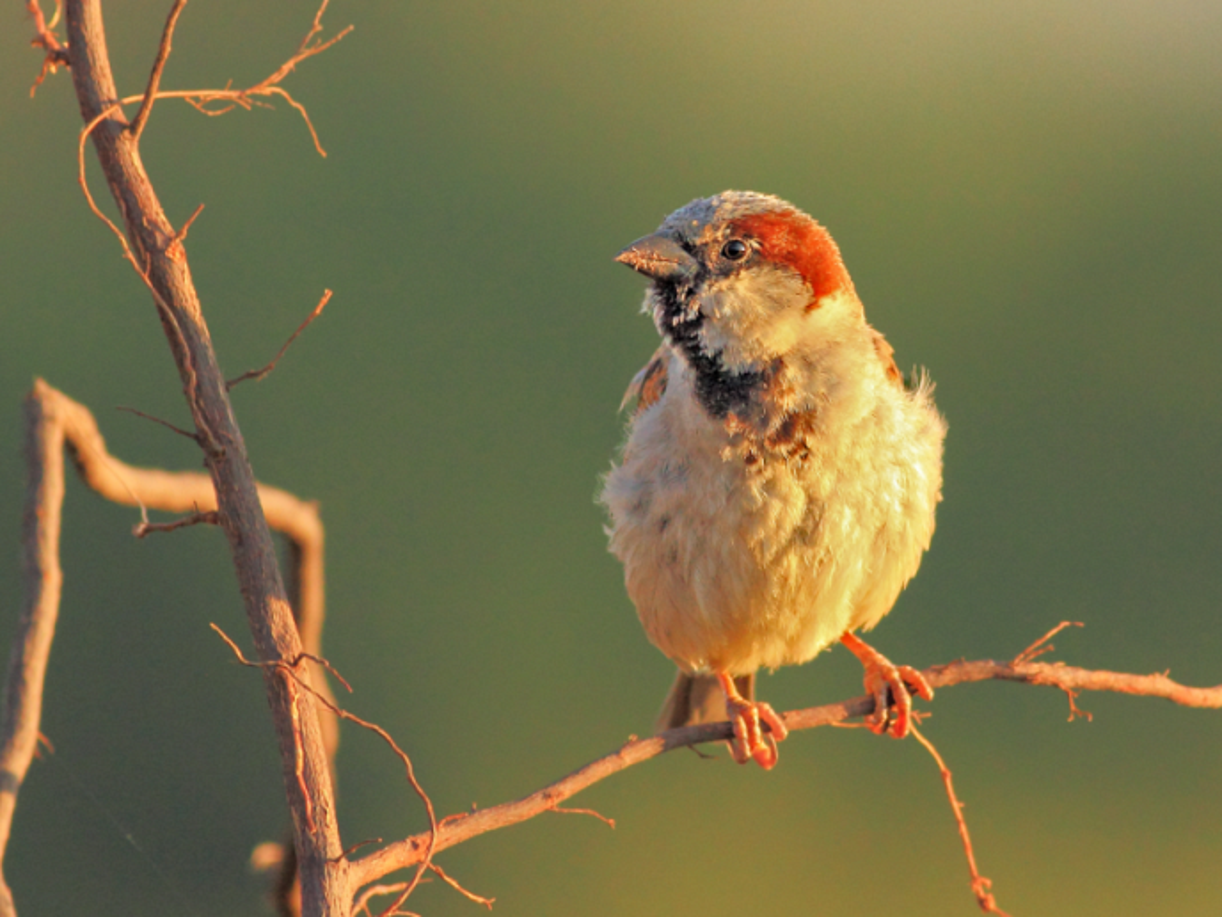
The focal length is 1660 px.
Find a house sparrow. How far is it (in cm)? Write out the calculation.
Position in the image: (766, 464)
Endpoints: (750, 192), (771, 763)
Apparent size = √((771 - 750)² + (763 - 192)²) = 571 px
True size ≈ 10.8 cm
Depth = focal length × true size / apparent size = 1660 × 10.8 / 571 = 31.4 cm
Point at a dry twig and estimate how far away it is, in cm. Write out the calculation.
Position in the image: (963, 832)
Endpoints: (915, 724), (999, 916)
Apparent size = √((999 - 915)² + (916 - 724)²) = 210 px
True size ≈ 3.6 cm
Depth = focal length × true size / apparent size = 1660 × 3.6 / 210 = 28.5 cm
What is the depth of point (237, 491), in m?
0.22
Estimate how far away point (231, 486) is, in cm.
22.3
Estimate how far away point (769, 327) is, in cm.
30.5
